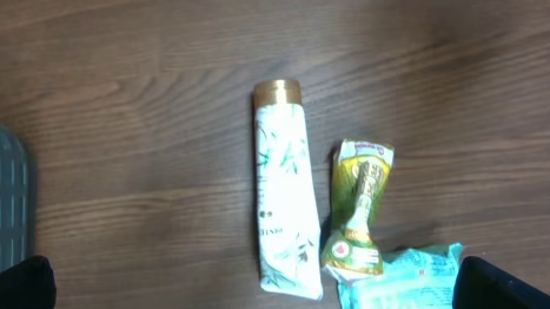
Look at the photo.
<question>Estimate how far from the lens point (521, 168) is.</question>
<answer>0.437 m</answer>
<question>Guess how far point (111, 110) is from the lens.</question>
<answer>0.401 m</answer>
<question>what's the real distance point (263, 181) to point (462, 164)</question>
<answer>0.224 m</answer>
<question>From the viewpoint of this shot, is point (462, 164) under 0.2 m away?</question>
<answer>no</answer>
